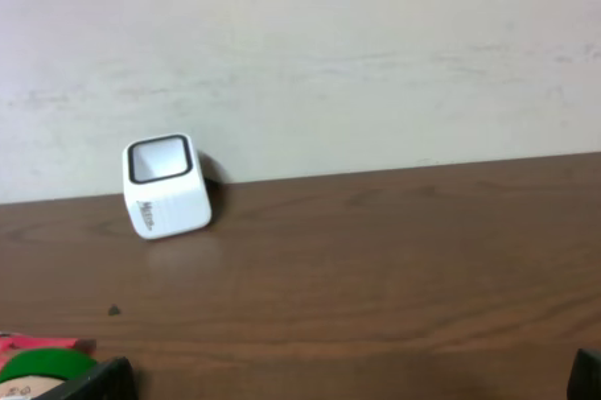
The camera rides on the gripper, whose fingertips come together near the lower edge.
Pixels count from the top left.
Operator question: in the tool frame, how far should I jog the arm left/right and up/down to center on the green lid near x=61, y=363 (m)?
0.169 m left / 0.102 m down
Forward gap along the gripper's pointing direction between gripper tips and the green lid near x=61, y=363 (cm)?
12.4 cm
